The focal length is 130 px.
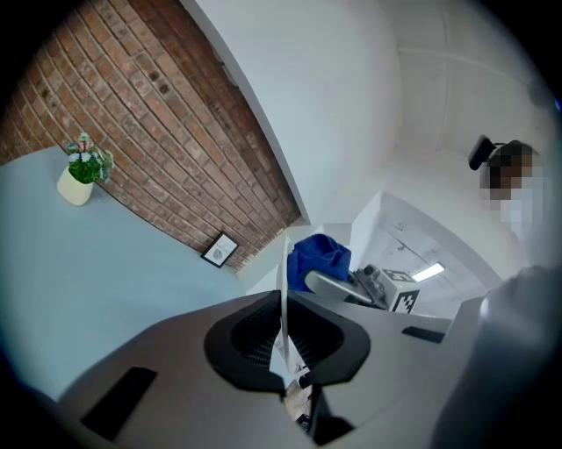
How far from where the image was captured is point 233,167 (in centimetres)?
57.2

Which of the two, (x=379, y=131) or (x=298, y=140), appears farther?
(x=379, y=131)

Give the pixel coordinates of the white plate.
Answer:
(283, 268)

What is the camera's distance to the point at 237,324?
63 mm

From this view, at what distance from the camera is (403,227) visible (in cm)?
199.6

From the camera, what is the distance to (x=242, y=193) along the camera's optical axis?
677 mm

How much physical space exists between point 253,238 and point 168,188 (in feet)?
1.956

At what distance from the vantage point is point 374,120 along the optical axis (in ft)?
2.333

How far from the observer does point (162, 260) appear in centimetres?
42.1

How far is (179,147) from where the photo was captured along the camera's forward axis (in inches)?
15.60

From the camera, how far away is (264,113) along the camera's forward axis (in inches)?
15.31

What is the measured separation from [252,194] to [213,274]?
503mm

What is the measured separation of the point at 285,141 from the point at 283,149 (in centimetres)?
3.5

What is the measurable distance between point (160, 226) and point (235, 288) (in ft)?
1.805

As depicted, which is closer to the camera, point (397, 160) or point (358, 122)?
point (358, 122)

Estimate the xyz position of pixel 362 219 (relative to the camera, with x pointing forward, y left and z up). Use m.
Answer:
(0.976, -0.653, 0.062)

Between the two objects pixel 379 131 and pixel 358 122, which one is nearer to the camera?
pixel 358 122

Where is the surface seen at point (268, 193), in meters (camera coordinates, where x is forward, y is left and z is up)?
(0.771, 0.078, 0.202)
